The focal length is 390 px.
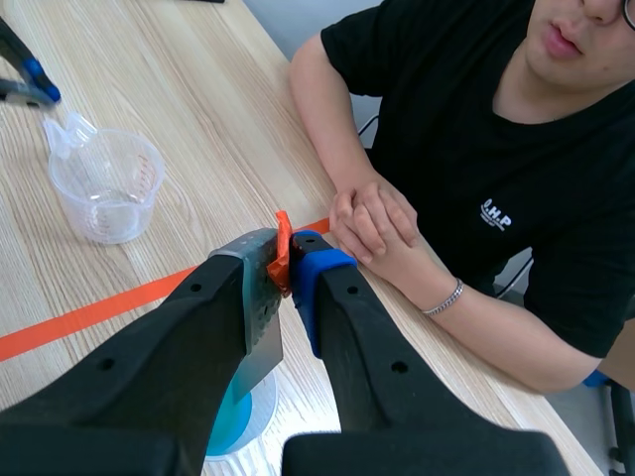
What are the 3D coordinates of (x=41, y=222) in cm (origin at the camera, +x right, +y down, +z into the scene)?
(-28.2, -1.3, 38.3)

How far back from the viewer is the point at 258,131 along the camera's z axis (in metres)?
0.577

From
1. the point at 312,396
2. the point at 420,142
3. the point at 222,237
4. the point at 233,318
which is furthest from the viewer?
the point at 420,142

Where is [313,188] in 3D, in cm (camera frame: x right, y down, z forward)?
(-1.5, -6.8, 56.1)

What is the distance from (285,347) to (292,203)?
0.652 feet

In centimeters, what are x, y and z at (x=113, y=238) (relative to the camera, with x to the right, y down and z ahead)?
(-20.9, 0.3, 38.5)

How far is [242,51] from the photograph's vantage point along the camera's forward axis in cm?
66.2

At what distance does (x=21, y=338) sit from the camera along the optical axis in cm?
32.6

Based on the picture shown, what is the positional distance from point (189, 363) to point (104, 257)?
36.8cm

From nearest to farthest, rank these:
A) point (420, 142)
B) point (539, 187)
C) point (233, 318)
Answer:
point (233, 318) < point (539, 187) < point (420, 142)

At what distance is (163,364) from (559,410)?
187.1cm

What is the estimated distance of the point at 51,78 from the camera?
0.477m

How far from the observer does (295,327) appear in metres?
0.435

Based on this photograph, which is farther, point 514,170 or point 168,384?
point 514,170

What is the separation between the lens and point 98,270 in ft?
1.253

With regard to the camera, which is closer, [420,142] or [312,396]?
[312,396]

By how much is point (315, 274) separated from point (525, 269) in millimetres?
915

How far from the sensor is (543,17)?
38.6 centimetres

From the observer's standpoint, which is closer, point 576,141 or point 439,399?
point 439,399

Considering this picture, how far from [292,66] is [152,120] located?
0.255 metres

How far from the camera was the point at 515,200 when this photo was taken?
21.17 inches

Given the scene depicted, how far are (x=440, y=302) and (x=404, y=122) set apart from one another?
0.286 m

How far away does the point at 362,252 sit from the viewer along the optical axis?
48.4cm
